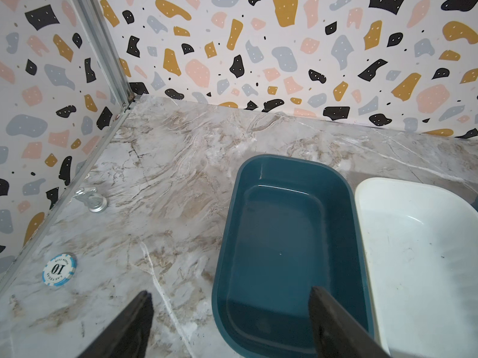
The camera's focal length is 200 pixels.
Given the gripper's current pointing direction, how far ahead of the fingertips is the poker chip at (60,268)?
140 mm

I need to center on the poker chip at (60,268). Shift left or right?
Left

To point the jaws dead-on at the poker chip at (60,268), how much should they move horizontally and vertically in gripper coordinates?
Left: 232 mm and down: 136 mm

